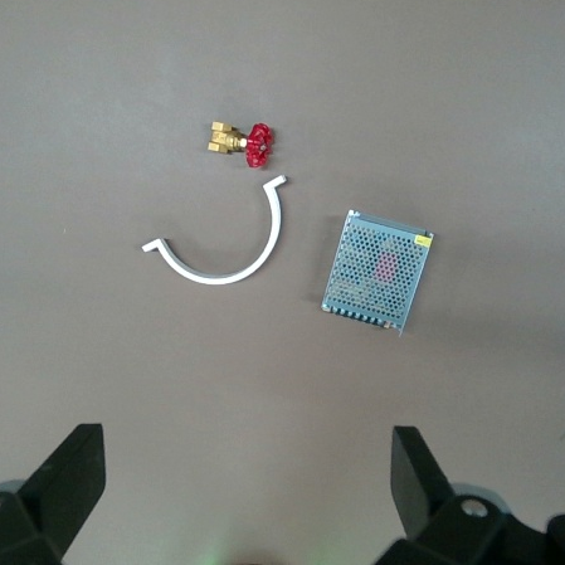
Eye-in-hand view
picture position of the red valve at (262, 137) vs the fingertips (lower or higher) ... higher
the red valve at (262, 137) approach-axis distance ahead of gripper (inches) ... 16.3
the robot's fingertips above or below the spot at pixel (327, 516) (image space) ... above
